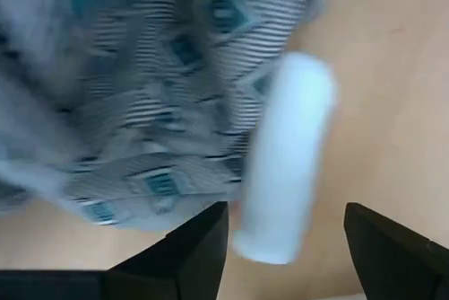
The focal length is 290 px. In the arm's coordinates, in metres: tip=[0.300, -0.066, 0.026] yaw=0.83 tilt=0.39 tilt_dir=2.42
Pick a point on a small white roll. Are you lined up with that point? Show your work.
Small white roll: pixel (284, 158)
Where the gripper would land: (281, 208)
Error right in the image: about 0.002 m
Error up in the image: about 0.022 m
Image right, in the arm's axes = (cos(yaw), sin(yaw)) = (cos(0.83), sin(0.83)) = (0.675, 0.738)
Image up, in the arm's axes = (-sin(yaw), cos(yaw)) = (-0.738, 0.675)
Move = error right * image right + error up * image up = 0.002 * (0.675, 0.738) + 0.022 * (-0.738, 0.675) = (-0.015, 0.016) m
New position = tip + move = (0.300, -0.066) + (-0.015, 0.016) = (0.285, -0.050) m
Distance to move = sqrt((-0.015)^2 + 0.016^2) = 0.022 m
Lined up (within 0.02 m)? 0.022 >= 0.02, so no
